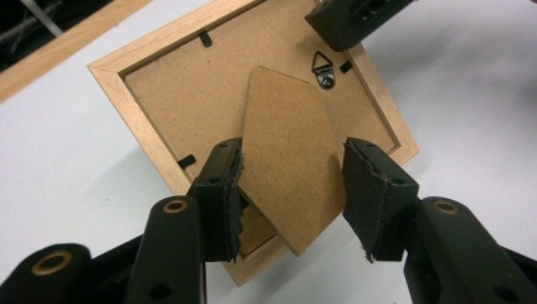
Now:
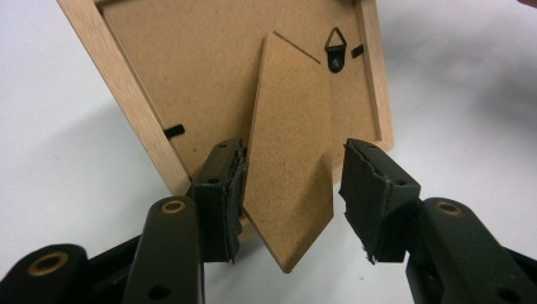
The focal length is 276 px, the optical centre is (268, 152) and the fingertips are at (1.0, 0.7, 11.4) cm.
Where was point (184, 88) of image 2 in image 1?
[190, 124]
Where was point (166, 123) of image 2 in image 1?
[179, 155]
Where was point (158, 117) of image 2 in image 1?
[172, 150]
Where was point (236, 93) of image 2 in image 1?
[235, 122]
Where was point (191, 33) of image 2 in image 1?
[191, 81]
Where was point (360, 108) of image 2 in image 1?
[366, 118]
